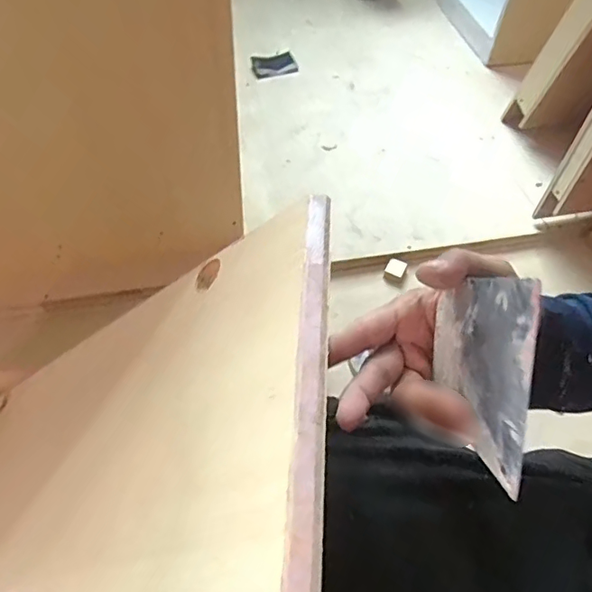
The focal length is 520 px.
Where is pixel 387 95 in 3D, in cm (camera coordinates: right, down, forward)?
(22.1, -48.5, 126.3)

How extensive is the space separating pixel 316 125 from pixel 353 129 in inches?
3.37

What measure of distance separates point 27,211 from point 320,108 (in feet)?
2.334

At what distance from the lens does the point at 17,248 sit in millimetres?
927

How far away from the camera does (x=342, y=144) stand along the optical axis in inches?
45.55

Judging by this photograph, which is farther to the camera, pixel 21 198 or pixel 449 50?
pixel 449 50

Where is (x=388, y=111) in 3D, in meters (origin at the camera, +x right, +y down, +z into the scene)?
(0.218, -0.436, 1.235)

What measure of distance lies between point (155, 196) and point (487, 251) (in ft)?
2.087

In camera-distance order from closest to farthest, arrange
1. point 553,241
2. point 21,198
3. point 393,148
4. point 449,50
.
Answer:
point 21,198
point 553,241
point 393,148
point 449,50

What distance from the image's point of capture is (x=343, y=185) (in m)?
1.059

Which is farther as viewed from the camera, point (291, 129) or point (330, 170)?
point (291, 129)

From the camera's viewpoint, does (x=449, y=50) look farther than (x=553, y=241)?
Yes

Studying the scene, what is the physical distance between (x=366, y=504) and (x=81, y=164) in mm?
750

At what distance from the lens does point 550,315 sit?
1.147 feet

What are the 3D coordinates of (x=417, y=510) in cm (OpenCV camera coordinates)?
(9.4, 16.6, 40.6)

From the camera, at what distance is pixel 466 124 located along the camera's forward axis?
47.34 inches

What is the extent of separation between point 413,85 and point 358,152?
0.297m

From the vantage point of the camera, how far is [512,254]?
1006mm

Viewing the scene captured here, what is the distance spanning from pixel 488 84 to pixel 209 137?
2.682ft

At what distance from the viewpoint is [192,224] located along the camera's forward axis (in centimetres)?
95.8

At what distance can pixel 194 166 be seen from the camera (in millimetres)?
898

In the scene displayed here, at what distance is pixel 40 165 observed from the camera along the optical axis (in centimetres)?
88.8

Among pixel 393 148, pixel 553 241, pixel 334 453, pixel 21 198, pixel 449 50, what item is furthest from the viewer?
pixel 449 50
